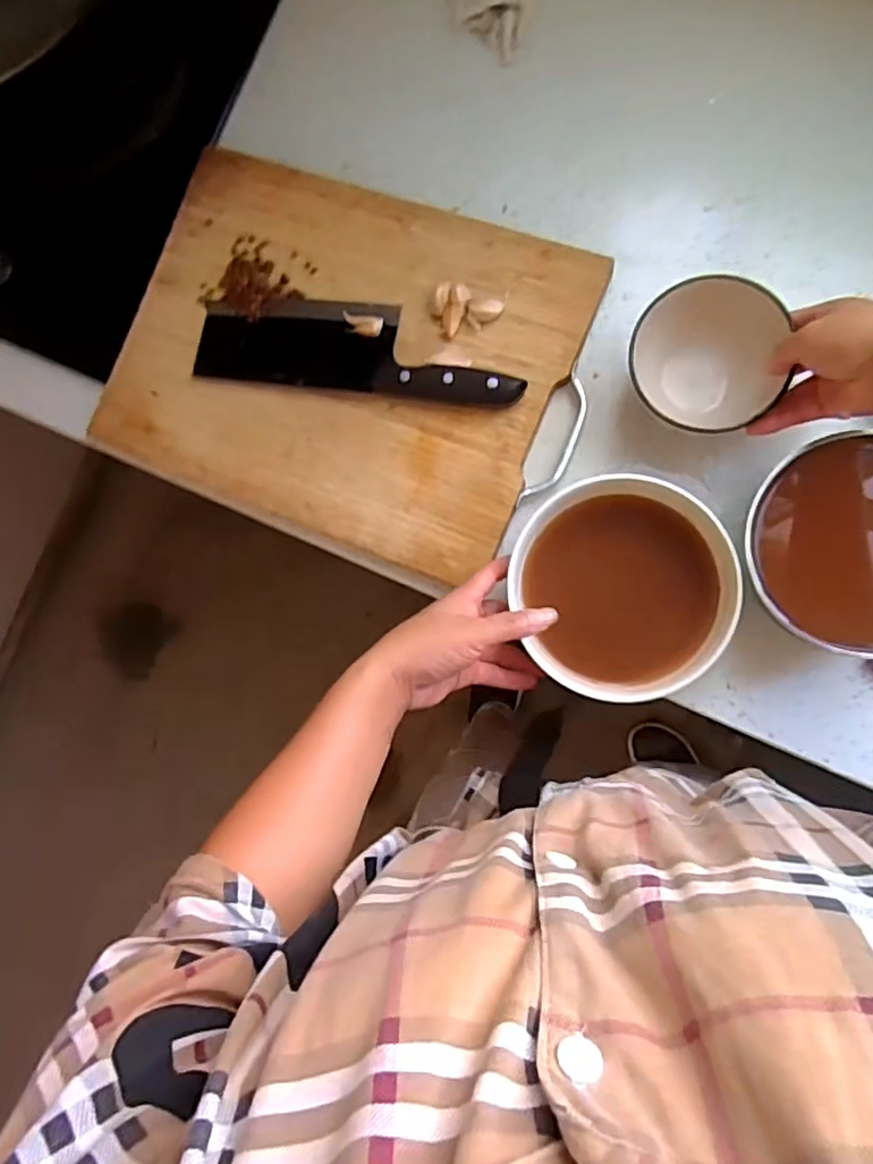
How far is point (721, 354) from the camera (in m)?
0.49
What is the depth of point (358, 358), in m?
0.56
